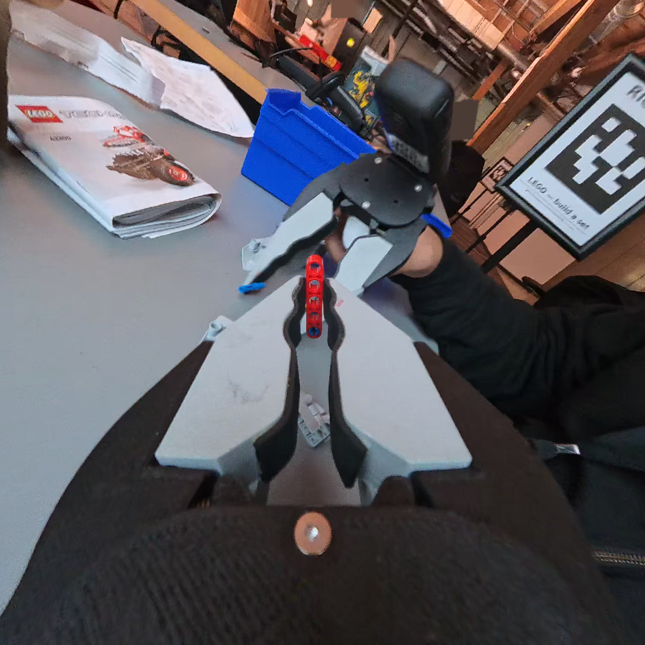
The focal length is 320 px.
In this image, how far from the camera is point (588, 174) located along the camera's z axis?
0.661m

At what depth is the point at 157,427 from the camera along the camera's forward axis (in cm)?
7.0

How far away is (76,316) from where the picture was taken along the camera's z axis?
164mm

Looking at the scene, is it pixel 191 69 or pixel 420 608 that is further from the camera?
pixel 191 69

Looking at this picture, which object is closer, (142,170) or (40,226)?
(40,226)

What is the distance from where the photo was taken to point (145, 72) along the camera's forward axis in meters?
0.359

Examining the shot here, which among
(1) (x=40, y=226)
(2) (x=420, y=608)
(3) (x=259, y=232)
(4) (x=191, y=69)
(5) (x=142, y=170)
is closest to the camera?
(2) (x=420, y=608)

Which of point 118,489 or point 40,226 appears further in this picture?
point 40,226

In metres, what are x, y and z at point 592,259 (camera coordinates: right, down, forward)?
(3.713, -0.881, 4.476)

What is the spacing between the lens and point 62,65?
334 millimetres

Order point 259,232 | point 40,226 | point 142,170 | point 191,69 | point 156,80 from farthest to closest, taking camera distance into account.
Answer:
point 191,69 > point 156,80 > point 259,232 > point 142,170 > point 40,226

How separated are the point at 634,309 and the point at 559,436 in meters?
0.170

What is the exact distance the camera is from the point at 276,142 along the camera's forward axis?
0.378 meters

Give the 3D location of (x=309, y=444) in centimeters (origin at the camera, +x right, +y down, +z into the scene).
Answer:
(-0.9, 7.4, 19.6)

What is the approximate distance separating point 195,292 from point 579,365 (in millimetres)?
392

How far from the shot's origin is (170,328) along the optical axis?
0.193m

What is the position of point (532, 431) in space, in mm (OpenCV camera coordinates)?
(204, 105, 321)

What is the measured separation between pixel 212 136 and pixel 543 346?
20.09 inches

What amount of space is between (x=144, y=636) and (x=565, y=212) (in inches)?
34.96

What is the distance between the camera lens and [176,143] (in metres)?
0.365

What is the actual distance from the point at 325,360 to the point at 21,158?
25.9 cm

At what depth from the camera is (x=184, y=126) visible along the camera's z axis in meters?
0.411

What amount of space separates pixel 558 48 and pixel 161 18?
372.5cm
